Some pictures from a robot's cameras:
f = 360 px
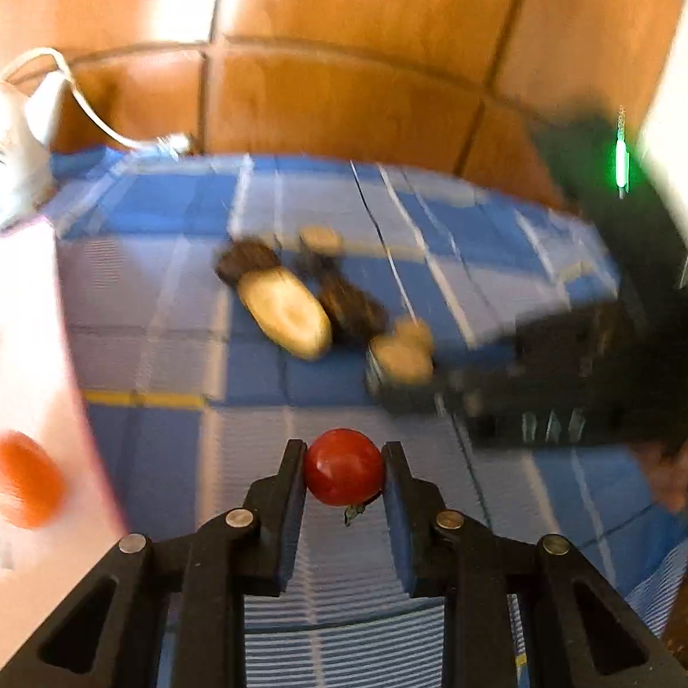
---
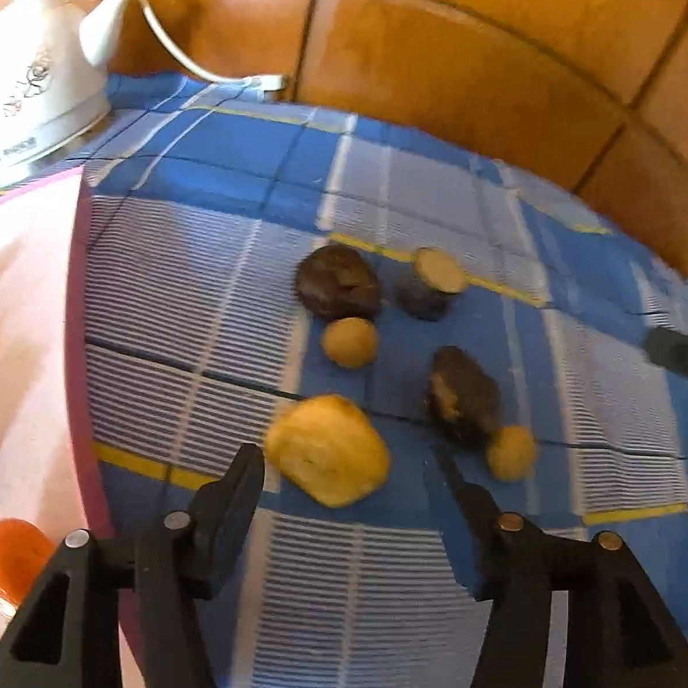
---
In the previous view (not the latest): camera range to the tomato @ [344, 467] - 4.0 inches
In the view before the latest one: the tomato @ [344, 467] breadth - 1.1 inches
